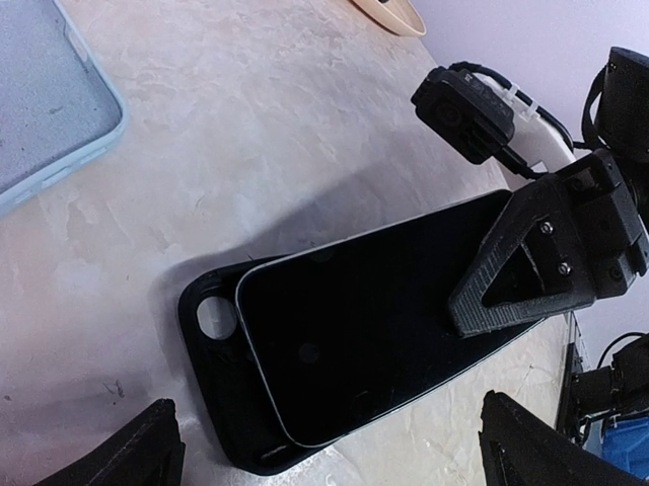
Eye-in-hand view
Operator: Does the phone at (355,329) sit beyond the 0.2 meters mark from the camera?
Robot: no
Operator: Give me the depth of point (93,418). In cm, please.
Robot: 8.3 centimeters or so.
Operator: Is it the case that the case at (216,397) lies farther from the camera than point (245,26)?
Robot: no
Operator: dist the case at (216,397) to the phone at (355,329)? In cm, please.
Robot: Best guess: 5.6 centimeters.
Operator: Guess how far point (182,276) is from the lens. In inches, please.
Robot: It's roughly 4.8 inches from the lens.
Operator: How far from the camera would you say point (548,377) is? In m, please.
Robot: Roughly 0.348 meters.
